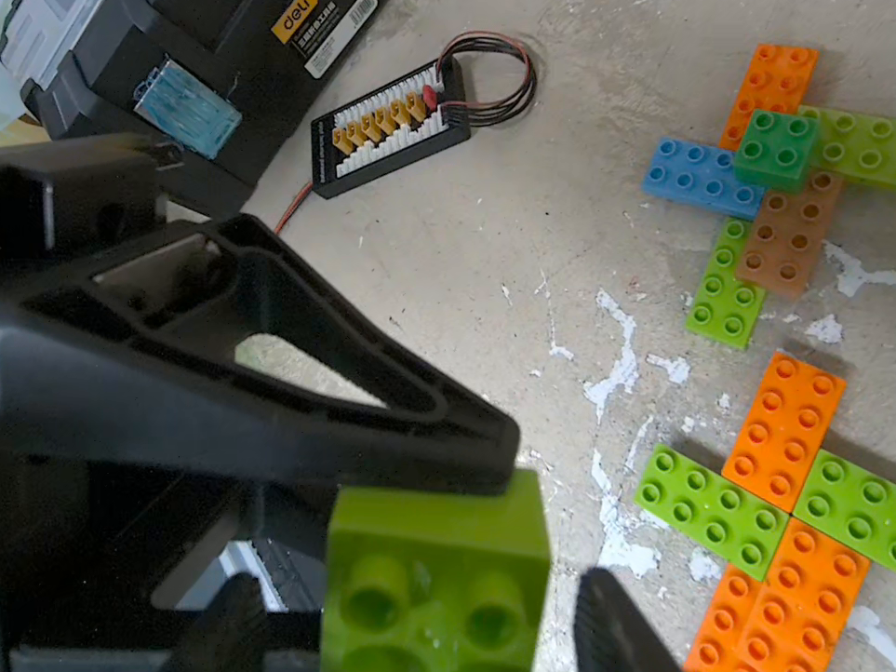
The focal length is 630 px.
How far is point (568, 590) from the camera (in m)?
0.34
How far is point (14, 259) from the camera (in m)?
0.11
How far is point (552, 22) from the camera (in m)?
0.47
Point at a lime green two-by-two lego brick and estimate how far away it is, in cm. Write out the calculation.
Position in the image: (432, 611)
Edges: (325, 598), (543, 612)
Size in the image = √((543 − 325)² + (612 − 598)²) = 218 px
Physical size ≈ 3.1 cm
Depth = focal length × physical size / size in the image = 630 × 3.1 / 218 = 9.0 cm
